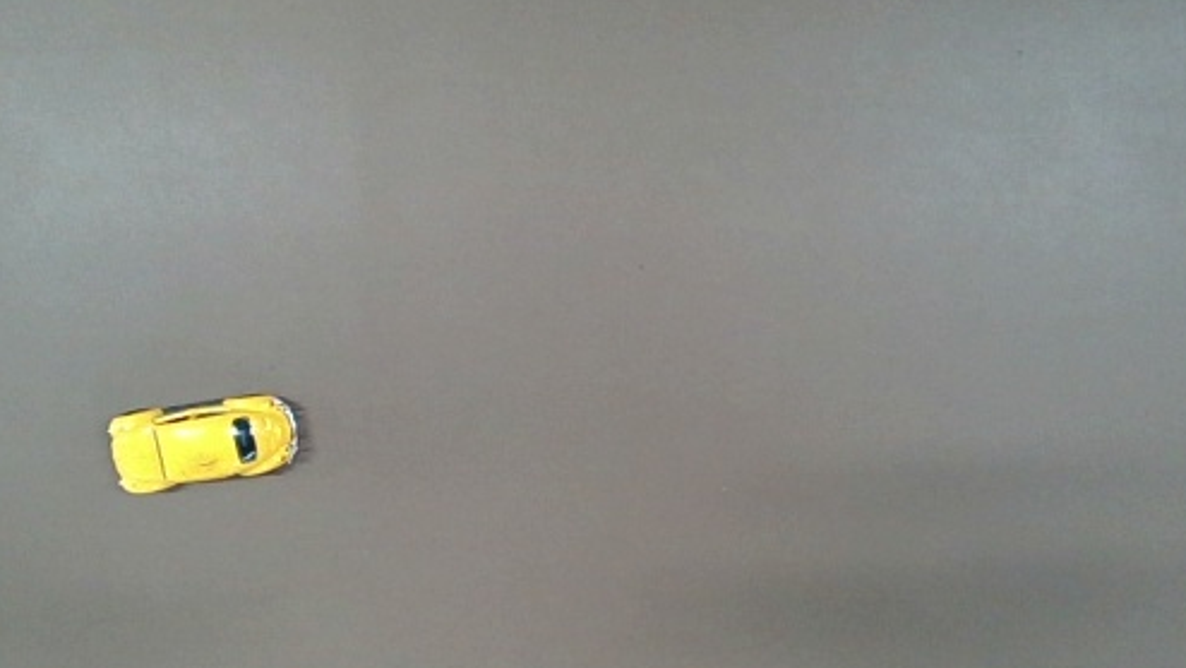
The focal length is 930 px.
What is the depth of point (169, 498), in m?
0.57
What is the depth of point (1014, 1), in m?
0.52
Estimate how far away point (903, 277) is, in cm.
54.5
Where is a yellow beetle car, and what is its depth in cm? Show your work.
Position in the image: (171, 445)
Endpoints: (115, 456), (297, 426)
Size in the image = sqrt((297 - 115)^2 + (456 - 426)^2) = 184 px
Real size ≈ 10.8 cm
Depth = focal length * real size / size in the image = 930 * 10.8 / 184 = 54.6 cm
